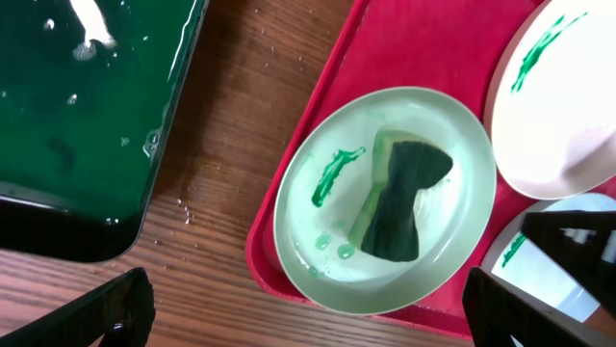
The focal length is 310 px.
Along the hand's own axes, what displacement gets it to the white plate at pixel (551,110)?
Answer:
8.2 inches right, 0.2 inches up, 7.7 inches forward
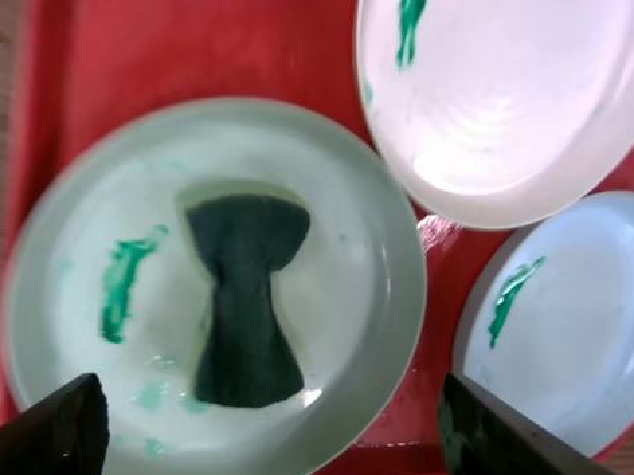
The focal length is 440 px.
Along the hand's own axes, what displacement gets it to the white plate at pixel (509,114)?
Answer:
4.8 inches right, 1.3 inches up, 6.4 inches forward
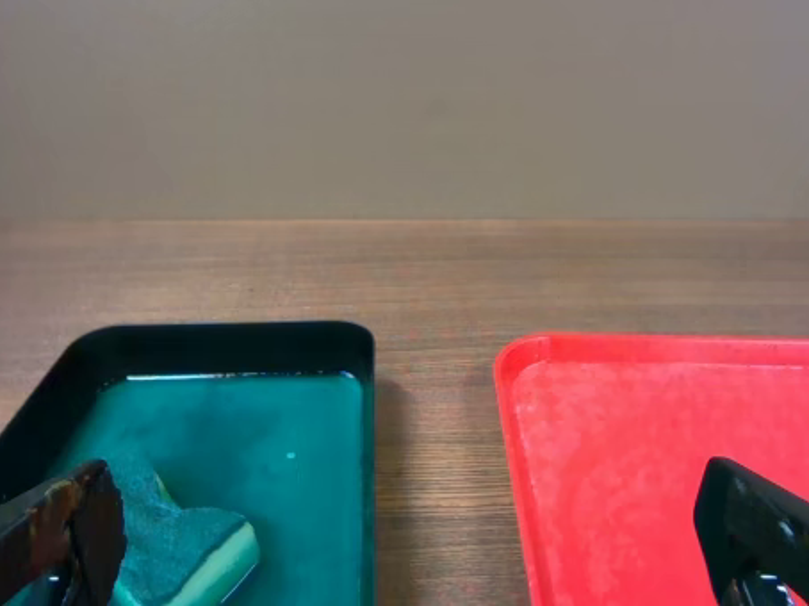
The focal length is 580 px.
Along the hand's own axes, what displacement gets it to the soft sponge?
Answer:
3.6 inches left, 5.1 inches down, 3.8 inches forward
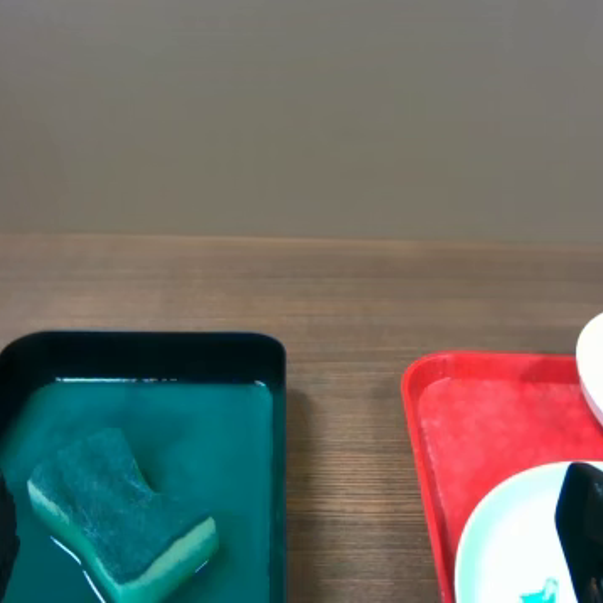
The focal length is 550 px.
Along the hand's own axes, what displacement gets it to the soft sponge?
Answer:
2.5 inches left, 5.0 inches down, 3.9 inches forward
